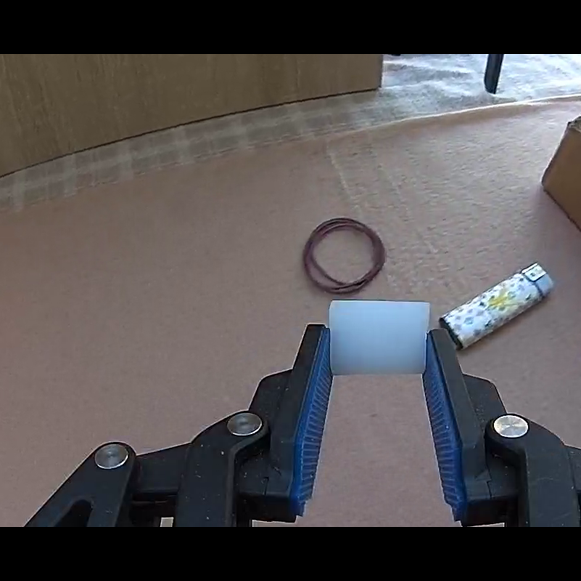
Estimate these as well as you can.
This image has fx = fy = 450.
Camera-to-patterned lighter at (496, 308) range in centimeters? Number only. 24
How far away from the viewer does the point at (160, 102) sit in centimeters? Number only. 32
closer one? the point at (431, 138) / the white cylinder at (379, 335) white cylinder at (379, 335)
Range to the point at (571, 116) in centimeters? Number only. 34
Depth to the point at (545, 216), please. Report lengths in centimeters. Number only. 28
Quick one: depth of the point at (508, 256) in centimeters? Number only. 27
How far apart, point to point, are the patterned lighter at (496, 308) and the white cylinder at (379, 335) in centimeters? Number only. 16
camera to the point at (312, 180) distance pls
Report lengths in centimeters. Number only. 30
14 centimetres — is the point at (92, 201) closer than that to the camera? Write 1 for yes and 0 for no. 0
